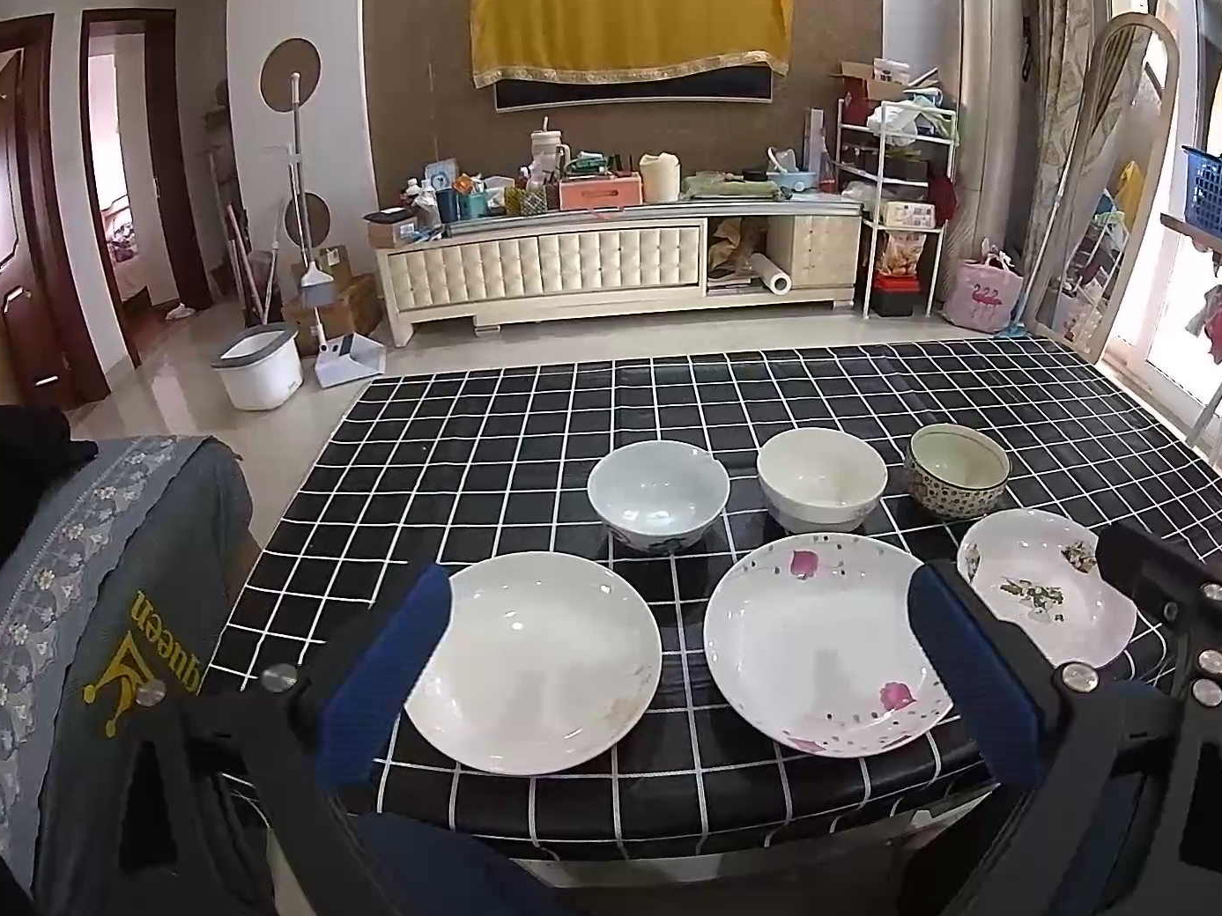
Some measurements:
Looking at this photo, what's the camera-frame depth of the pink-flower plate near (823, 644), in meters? 0.341 meters
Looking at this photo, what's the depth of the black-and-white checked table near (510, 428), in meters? 0.583 meters
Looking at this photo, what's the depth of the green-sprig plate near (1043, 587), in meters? 0.359 meters
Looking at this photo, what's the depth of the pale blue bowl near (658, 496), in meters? 0.456 meters
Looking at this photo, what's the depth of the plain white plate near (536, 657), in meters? 0.332 meters
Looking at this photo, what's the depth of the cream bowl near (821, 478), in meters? 0.477 meters
